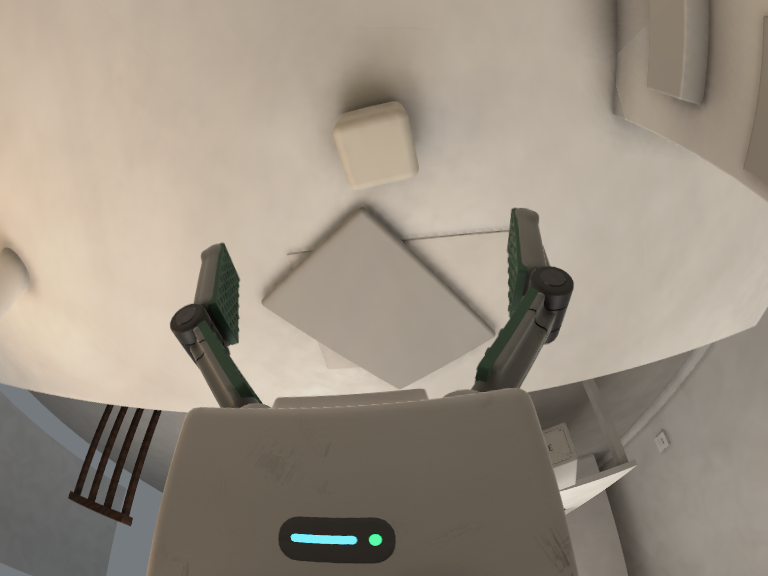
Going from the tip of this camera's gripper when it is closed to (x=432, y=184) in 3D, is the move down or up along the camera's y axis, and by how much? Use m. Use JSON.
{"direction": "up", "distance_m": 0.079}

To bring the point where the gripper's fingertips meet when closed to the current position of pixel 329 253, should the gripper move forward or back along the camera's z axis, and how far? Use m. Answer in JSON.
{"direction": "forward", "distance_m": 0.185}

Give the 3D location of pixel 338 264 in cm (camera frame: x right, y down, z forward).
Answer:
(-4.8, -2.5, 35.1)

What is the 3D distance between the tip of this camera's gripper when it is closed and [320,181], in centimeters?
17.7

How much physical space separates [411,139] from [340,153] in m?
0.054

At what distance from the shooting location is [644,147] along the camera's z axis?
27.2cm

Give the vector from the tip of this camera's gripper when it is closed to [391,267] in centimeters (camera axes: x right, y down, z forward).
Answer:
(1.7, 0.0, 19.9)

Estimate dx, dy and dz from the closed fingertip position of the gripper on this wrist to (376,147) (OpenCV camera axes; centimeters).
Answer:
(0.3, -8.2, 7.5)

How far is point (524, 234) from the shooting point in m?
0.125

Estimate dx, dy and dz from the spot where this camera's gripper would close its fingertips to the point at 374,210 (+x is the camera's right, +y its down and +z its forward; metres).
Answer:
(-0.001, -0.056, 0.171)

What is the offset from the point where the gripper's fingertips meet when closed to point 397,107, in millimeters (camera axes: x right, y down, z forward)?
(19, -114, 68)

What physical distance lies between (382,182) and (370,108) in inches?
2.57

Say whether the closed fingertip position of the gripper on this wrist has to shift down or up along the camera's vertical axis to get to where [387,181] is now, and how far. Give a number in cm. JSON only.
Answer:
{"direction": "up", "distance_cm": 6.2}

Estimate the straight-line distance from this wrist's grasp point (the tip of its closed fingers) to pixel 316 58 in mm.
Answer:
193

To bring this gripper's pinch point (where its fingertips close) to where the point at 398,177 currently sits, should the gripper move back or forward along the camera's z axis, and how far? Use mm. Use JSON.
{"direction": "forward", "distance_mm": 91}

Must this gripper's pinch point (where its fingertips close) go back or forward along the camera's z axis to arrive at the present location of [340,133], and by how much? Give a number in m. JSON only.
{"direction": "forward", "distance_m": 0.067}

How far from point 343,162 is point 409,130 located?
0.056 meters

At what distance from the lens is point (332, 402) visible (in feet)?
0.224

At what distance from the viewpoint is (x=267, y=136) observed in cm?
27.3

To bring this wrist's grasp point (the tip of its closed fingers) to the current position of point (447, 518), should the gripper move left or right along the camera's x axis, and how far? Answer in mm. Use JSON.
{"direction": "right", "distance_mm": 19}
